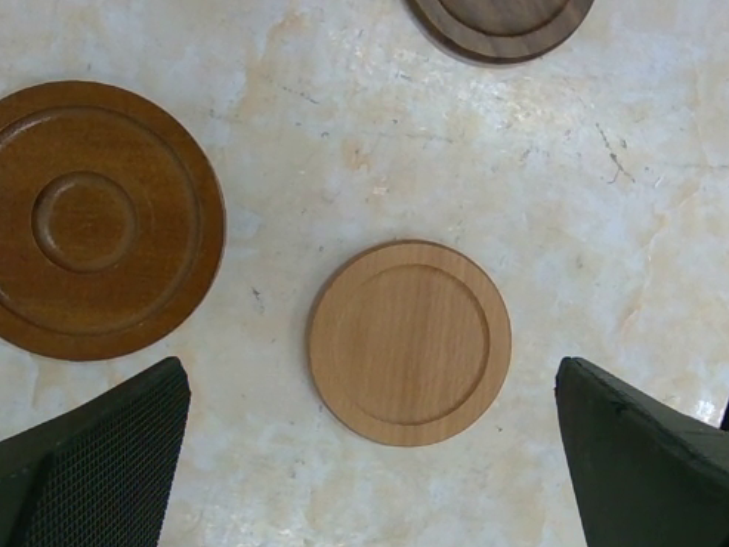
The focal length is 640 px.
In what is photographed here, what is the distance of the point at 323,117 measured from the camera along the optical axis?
0.272m

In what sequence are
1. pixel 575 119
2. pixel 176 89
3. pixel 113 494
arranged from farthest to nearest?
1. pixel 575 119
2. pixel 176 89
3. pixel 113 494

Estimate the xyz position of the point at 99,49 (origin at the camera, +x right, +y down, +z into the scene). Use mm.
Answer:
(-106, -90, 259)

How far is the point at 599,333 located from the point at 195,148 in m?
0.196

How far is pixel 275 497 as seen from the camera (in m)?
0.278

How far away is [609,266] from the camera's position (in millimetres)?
293

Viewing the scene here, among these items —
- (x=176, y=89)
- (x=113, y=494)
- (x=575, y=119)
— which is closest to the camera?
(x=113, y=494)

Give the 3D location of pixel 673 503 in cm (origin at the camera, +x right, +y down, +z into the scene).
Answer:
(4.5, 3.3, 9.1)

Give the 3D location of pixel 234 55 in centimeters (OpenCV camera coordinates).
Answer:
(-5.4, -9.0, 26.6)

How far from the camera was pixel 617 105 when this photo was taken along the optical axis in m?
0.289

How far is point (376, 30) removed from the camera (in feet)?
0.896

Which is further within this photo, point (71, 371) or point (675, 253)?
point (675, 253)

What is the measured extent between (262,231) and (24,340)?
103 millimetres

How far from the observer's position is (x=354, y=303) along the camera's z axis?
272 millimetres

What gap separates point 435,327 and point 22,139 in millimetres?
182

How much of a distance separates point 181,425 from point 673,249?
0.803 feet

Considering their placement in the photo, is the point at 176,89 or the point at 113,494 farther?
the point at 176,89

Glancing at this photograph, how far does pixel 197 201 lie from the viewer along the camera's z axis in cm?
25.9

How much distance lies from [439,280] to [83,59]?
6.73 inches

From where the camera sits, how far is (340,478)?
28.1 centimetres

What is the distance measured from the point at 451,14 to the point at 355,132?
64 mm

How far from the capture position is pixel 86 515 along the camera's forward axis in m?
0.095

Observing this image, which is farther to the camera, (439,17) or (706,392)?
(706,392)
